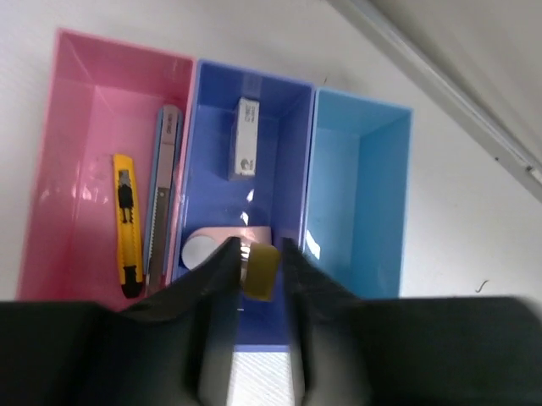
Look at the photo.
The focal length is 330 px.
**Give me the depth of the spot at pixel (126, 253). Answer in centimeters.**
That's 23.1 cm.

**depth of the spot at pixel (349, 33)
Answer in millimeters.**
Somewhere near 304 mm.

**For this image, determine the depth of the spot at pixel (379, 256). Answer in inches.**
The spot at pixel (379, 256) sits about 9.6 in away.

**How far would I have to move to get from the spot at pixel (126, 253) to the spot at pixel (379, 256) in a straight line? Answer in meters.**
About 0.182 m.

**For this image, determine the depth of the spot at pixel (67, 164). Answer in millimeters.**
206 mm.

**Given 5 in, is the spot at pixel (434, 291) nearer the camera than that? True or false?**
false

